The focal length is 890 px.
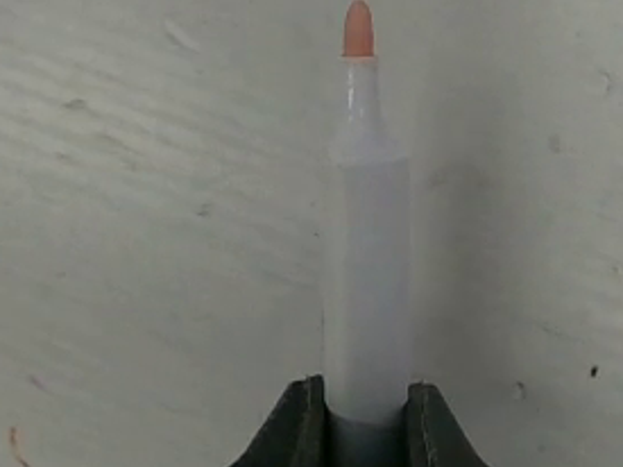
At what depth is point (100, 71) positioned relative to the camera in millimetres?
159

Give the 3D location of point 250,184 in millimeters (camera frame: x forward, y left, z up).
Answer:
(160, 11, 9)

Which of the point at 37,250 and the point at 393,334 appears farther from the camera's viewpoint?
the point at 37,250

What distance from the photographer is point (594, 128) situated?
146mm

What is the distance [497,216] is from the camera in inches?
6.03

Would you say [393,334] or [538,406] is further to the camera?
[538,406]

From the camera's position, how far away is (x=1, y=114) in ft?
0.54

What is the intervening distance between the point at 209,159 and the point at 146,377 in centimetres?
4.6

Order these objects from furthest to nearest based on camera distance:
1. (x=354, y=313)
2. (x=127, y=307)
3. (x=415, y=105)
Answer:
(x=127, y=307)
(x=415, y=105)
(x=354, y=313)

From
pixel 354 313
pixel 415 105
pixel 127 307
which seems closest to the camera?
pixel 354 313

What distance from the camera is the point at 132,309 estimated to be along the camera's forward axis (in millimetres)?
171

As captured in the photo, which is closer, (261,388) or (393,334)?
(393,334)

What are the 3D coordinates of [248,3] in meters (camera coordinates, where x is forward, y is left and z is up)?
(0.151, 0.010, 0.038)

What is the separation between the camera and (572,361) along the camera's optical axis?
0.16 metres

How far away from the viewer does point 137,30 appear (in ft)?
0.51

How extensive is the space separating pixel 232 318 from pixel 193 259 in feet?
0.04

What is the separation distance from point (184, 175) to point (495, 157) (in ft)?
0.18

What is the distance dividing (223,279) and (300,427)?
2.08 inches

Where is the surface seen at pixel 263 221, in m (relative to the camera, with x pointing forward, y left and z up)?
(0.161, 0.008, 0.002)

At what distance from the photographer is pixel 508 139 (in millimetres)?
149

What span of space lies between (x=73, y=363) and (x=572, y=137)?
103 mm

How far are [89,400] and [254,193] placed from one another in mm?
55

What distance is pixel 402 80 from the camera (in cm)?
15.0
